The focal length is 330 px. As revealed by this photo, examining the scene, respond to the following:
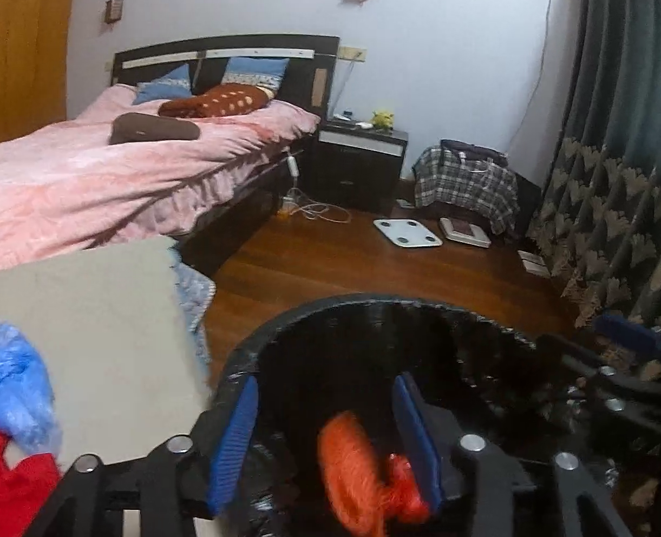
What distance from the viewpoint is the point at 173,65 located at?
1911 mm

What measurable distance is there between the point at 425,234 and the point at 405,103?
33.16 inches

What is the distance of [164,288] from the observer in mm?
330

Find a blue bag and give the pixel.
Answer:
[11, 386]

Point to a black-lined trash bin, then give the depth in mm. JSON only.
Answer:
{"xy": [271, 337], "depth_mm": 255}

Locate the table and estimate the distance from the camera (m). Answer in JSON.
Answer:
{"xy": [109, 315], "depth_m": 0.272}

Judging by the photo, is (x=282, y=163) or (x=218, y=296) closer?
(x=218, y=296)

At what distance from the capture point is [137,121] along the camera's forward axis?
89.0 centimetres

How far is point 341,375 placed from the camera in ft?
1.05

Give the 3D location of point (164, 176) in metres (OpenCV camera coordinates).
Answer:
(-0.447, -0.258, 0.797)

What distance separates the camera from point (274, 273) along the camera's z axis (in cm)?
124.0

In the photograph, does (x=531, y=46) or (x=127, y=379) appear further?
(x=531, y=46)

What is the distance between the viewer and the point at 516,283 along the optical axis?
1.46 metres

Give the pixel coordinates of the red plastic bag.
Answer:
(404,489)

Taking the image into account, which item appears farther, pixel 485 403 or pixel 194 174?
pixel 194 174

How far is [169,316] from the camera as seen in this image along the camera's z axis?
293mm

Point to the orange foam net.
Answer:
[352,472]

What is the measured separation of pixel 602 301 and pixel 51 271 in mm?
1606

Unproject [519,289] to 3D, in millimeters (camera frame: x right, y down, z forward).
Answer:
(912, 88, 1412)

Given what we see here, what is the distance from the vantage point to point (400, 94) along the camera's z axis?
1812 millimetres

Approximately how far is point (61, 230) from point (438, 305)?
2.251 feet

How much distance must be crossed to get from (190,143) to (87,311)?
794 mm
